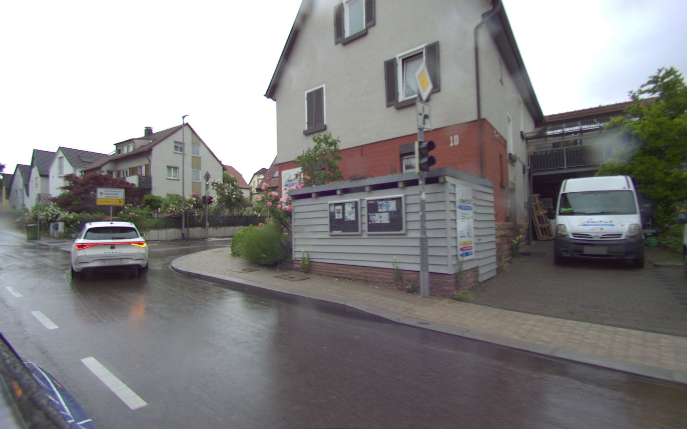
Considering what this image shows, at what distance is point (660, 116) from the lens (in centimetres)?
1195

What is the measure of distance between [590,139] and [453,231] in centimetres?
1624

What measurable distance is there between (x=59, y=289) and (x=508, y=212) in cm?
1190

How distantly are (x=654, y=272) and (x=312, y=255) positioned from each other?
26.6 ft

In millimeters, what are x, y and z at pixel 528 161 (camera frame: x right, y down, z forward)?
(8691, -2313, 16284)

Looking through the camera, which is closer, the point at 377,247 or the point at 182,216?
the point at 377,247

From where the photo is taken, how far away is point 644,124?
1219 centimetres

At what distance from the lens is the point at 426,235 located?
6796 mm

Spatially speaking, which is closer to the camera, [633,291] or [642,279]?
[633,291]

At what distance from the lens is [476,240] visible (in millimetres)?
7715

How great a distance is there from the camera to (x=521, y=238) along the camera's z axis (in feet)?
36.8

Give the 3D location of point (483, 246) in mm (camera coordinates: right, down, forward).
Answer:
(3320, 748, 8166)

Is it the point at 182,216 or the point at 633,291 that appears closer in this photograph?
the point at 633,291

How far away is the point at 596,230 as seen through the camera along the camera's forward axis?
355 inches

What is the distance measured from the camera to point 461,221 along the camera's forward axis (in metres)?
7.09

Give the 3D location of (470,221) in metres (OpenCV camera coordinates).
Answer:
(2.75, 0.17, 7.43)

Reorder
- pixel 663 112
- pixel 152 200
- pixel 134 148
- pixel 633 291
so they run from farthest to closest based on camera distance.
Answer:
pixel 134 148 > pixel 152 200 > pixel 663 112 > pixel 633 291

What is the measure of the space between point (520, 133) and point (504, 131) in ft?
12.3

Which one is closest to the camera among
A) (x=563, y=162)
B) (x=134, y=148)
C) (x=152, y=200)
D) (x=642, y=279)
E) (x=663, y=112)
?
(x=642, y=279)

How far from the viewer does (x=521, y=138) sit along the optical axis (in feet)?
48.1

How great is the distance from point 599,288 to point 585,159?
27.7 feet

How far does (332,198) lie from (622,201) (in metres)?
8.42

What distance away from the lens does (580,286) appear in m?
7.37
